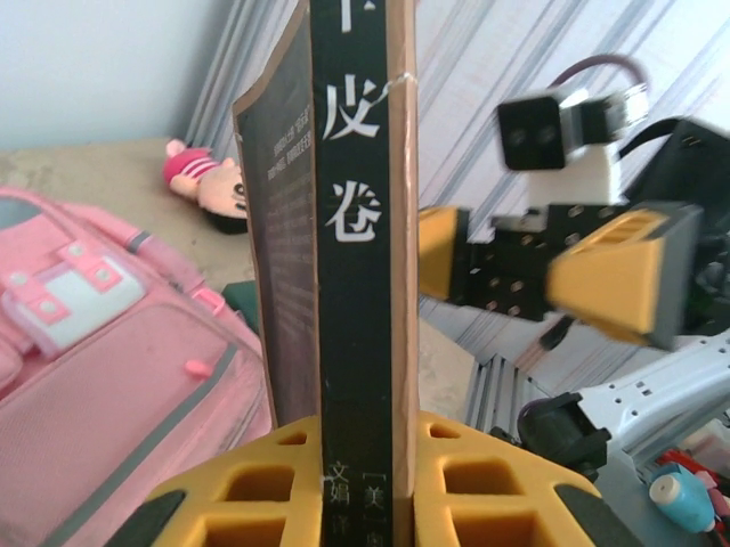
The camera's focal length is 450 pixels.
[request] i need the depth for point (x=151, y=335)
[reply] 0.388m
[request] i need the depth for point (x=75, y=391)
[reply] 0.309m
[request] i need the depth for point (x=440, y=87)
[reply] 0.731m
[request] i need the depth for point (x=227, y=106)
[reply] 0.878m
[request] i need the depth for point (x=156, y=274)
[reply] 0.470m
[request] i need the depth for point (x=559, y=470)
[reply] 0.066m
